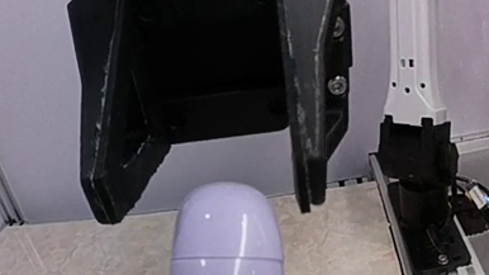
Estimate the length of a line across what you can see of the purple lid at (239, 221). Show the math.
Actual span ~ 1.8 cm
Endpoints: (177, 220), (276, 222)
Span in the image = sqrt((276 - 177)**2 + (222 - 220)**2) = 99 px
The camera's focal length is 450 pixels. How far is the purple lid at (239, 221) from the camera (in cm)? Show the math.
Distance = focal length * actual span / span in the image = 450 * 1.8 / 99 = 8.2 cm
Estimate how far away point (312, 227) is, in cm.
59.5
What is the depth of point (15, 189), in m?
0.885
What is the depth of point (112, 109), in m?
0.115
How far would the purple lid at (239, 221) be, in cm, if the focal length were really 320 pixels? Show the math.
Distance = focal length * actual span / span in the image = 320 * 1.8 / 99 = 5.8 cm
